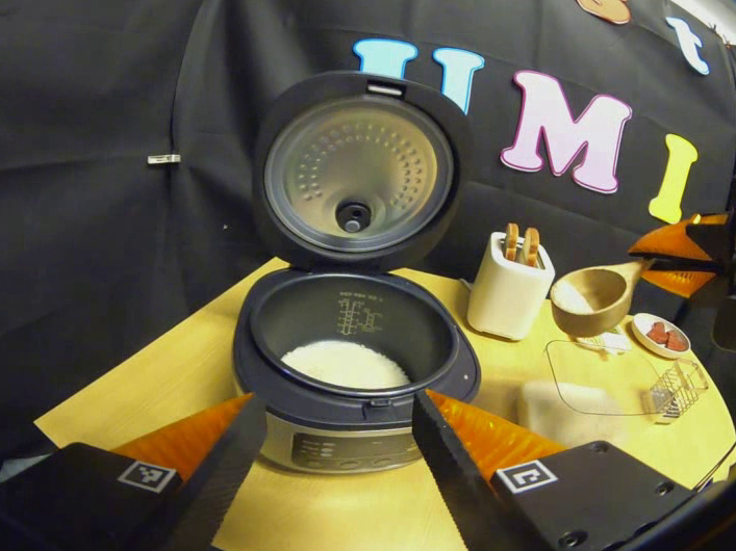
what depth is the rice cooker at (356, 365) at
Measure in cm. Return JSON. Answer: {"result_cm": 39.7}
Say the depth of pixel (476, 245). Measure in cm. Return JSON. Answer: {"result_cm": 81.3}
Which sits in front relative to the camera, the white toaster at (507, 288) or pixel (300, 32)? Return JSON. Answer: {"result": "white toaster at (507, 288)"}
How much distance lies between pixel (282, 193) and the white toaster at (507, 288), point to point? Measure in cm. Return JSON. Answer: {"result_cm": 40.3}
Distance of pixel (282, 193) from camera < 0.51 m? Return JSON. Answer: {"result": true}
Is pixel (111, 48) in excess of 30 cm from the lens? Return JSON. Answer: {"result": true}
